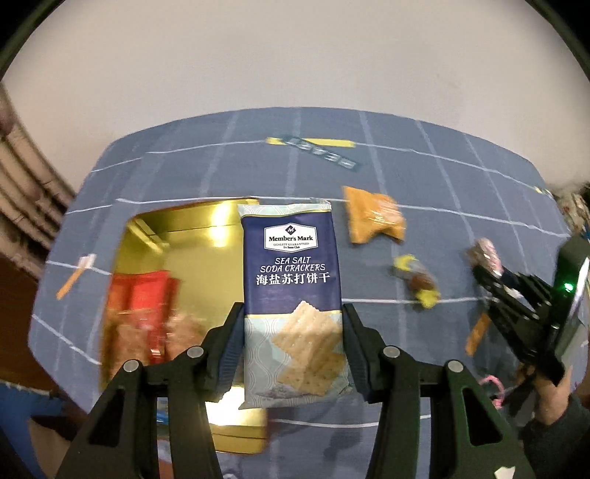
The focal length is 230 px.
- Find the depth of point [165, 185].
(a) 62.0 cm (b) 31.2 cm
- b
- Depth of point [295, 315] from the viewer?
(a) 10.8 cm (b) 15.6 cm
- a
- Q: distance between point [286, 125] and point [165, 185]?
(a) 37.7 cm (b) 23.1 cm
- b
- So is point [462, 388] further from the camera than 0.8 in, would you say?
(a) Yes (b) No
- a
